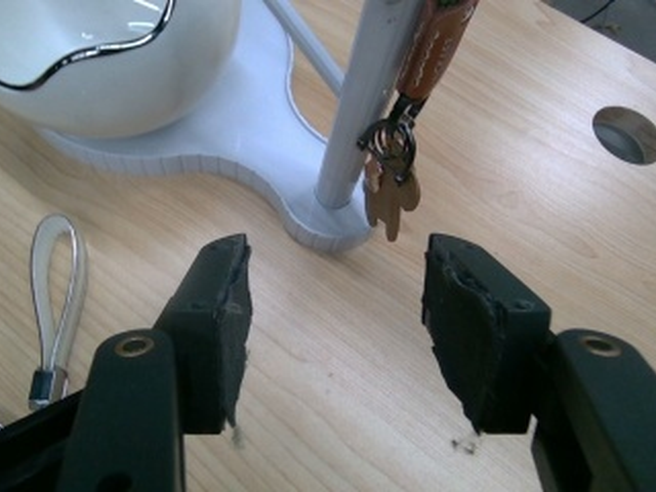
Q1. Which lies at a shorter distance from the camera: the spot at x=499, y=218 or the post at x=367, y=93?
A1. The post at x=367, y=93 sits closer.

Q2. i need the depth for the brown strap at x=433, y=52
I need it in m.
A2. About 0.136 m.

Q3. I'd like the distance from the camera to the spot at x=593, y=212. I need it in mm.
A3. It's 278 mm away.

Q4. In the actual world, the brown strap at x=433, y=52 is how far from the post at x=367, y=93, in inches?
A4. Somewhere around 1.3 in.

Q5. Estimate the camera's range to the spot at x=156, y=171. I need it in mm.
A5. Somewhere near 239 mm.

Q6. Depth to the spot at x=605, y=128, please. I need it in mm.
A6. Maybe 320 mm.

